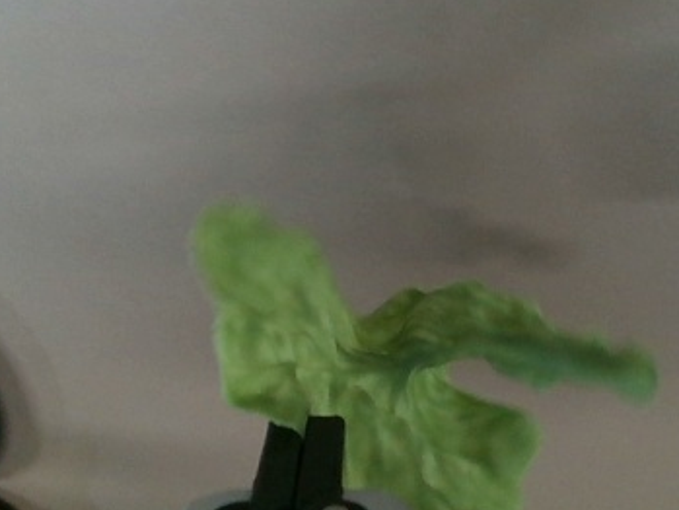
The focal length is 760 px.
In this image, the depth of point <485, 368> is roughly 37.0 cm.
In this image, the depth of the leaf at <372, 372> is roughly 18.9 cm.
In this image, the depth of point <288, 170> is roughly 35.1 cm.
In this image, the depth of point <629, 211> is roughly 30.1 cm.
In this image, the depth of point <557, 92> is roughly 28.6 cm.
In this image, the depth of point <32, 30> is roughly 36.4 cm.
